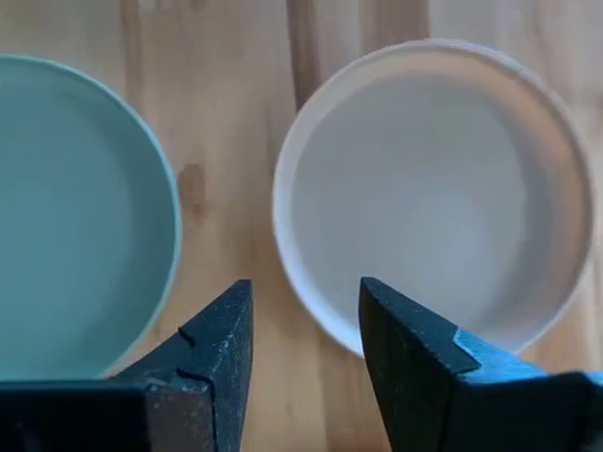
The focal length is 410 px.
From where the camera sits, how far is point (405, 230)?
25.0cm

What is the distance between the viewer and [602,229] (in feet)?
0.881

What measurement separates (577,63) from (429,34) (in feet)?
0.321

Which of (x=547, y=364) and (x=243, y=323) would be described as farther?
(x=547, y=364)

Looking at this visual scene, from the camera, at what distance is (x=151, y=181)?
22.1 centimetres

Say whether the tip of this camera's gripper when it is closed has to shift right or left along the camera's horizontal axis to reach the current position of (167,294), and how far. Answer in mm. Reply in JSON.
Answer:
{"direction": "left", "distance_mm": 73}

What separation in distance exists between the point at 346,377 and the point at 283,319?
50mm

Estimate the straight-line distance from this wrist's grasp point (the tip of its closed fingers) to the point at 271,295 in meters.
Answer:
0.132

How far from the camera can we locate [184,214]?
233 millimetres

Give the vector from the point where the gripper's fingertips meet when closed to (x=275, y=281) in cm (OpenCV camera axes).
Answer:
(-1.7, 1.4, 12.9)

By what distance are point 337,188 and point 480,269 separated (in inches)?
3.95

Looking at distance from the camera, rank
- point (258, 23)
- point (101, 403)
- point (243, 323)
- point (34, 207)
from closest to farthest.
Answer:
point (101, 403)
point (243, 323)
point (34, 207)
point (258, 23)

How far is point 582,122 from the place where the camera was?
0.270m

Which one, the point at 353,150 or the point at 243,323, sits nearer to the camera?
the point at 243,323

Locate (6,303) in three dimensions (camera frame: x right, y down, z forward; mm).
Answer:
(-165, 43, 215)

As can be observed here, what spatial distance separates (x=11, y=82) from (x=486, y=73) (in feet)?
0.918

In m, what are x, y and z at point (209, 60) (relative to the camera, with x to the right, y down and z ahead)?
(-0.055, -0.098, 0.239)

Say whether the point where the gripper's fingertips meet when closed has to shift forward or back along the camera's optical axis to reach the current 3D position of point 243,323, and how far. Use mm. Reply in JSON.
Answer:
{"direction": "back", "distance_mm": 29}

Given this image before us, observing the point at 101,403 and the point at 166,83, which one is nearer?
the point at 101,403

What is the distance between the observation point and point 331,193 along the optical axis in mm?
245

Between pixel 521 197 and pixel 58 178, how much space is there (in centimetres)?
27.7

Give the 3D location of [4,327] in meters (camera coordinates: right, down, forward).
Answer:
(-0.166, 0.057, 0.214)

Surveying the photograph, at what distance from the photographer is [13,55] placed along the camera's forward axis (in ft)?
0.673

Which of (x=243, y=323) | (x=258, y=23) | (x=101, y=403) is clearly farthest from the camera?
(x=258, y=23)

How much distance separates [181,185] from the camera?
0.767ft

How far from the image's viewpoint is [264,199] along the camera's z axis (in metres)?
0.240

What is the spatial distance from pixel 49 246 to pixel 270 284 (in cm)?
12.8
